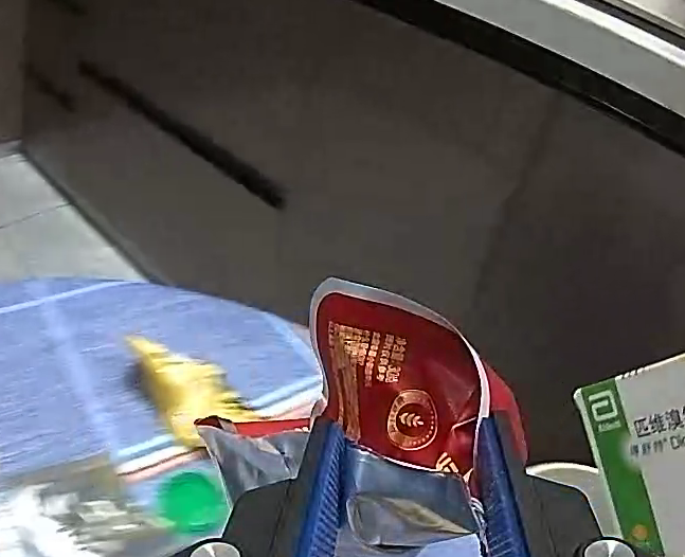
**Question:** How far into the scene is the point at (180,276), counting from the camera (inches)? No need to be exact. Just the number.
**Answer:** 50

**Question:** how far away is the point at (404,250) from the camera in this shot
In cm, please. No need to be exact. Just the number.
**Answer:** 87

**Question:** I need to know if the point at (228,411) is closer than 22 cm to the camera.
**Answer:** no

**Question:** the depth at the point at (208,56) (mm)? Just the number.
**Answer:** 1006

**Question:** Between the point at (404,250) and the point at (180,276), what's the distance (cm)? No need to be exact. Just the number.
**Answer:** 58

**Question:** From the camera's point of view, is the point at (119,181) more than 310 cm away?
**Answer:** no

